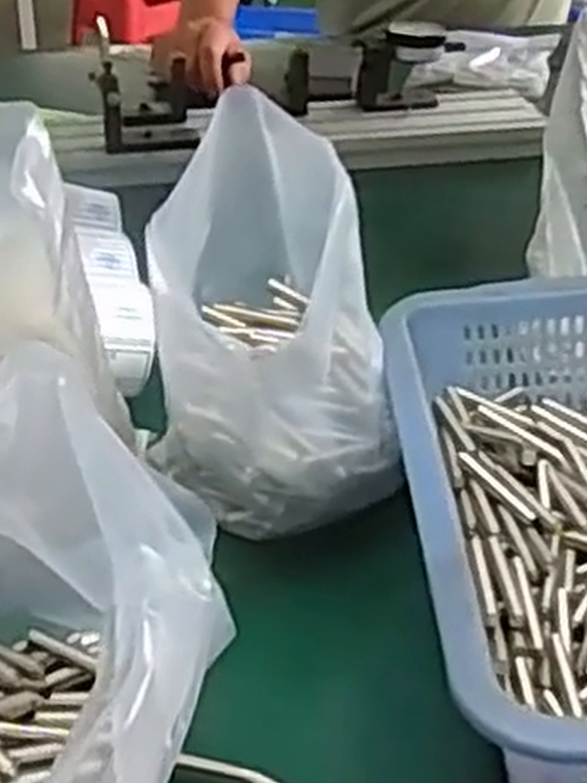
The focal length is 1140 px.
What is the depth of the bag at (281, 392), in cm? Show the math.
Endpoints: (226, 91), (296, 534)
Real span ≈ 21.1 cm
Span in the image = √((296 - 226)² + (534 - 91)²) = 448 px
Distance from the camera = focal length × real span / span in the image = 1140 × 21.1 / 448 = 53.7 cm
